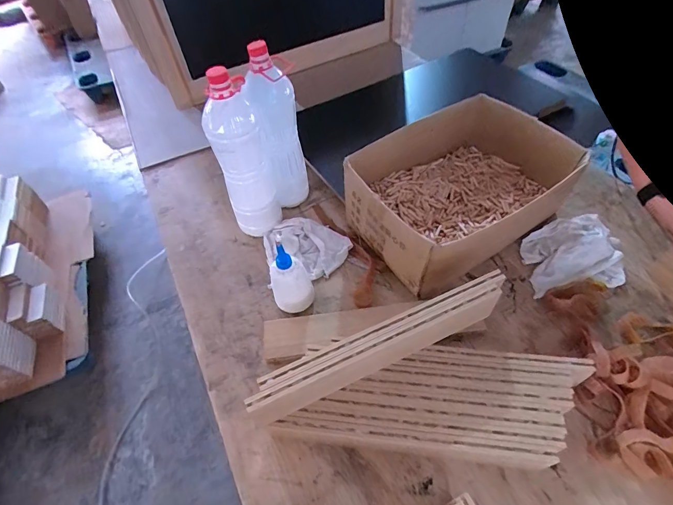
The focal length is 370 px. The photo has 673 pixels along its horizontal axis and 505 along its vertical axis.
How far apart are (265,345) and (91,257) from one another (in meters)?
1.45

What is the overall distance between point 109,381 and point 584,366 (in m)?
1.51

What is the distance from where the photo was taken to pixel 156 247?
5.910 feet

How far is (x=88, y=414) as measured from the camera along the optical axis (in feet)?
4.33

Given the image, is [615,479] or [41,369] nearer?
[615,479]

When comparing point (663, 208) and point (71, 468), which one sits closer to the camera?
point (663, 208)

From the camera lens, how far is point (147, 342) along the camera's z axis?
1.51 m

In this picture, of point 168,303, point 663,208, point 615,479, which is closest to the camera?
point 615,479

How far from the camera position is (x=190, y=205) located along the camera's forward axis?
2.657 ft

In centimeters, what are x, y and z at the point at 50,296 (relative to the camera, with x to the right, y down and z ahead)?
(-103.6, 15.8, 133.2)

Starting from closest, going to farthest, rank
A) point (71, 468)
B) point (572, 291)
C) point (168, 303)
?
point (572, 291) < point (71, 468) < point (168, 303)

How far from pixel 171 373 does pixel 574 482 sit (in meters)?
1.30

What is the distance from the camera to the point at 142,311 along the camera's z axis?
1.55 meters

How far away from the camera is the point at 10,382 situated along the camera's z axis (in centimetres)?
124.0

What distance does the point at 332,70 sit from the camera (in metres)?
1.23

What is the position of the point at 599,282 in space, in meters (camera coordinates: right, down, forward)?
(0.439, 0.050, 0.626)

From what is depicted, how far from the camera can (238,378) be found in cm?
56.3

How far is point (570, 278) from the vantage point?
0.63m

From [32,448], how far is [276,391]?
1.35m

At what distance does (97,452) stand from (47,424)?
0.21 meters

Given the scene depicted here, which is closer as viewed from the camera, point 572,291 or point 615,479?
point 615,479

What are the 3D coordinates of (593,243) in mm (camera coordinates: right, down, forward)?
(443, -16, 644)

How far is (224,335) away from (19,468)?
117.9 cm
